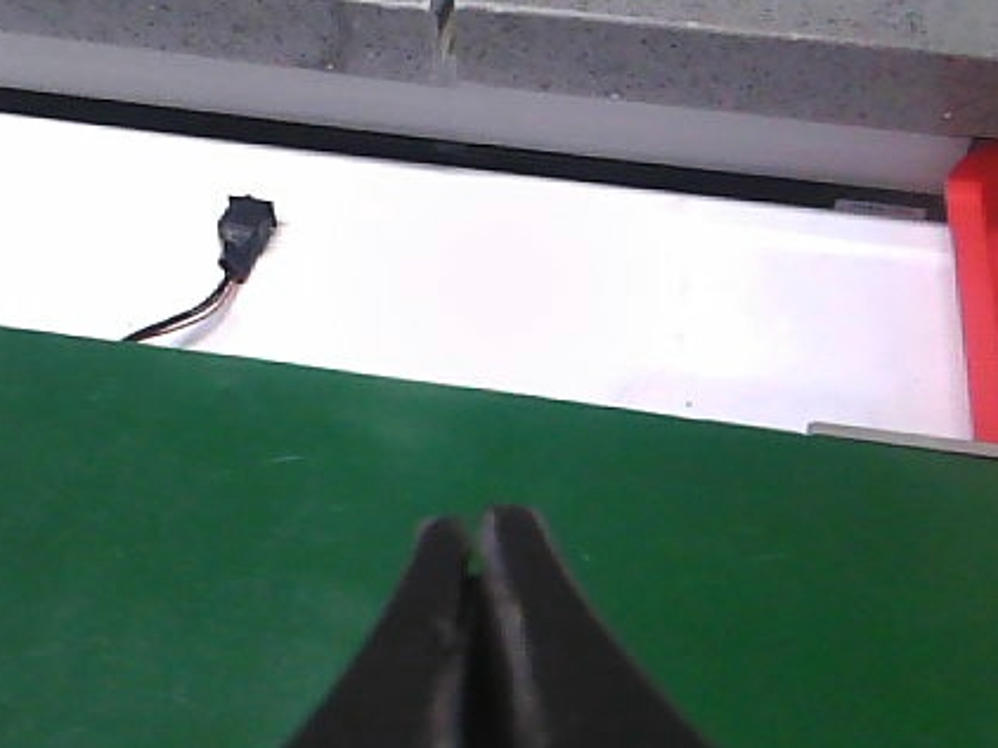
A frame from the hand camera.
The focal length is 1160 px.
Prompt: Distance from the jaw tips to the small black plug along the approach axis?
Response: About 38.5 centimeters.

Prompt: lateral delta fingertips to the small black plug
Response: Something like 10.2 centimeters to the left.

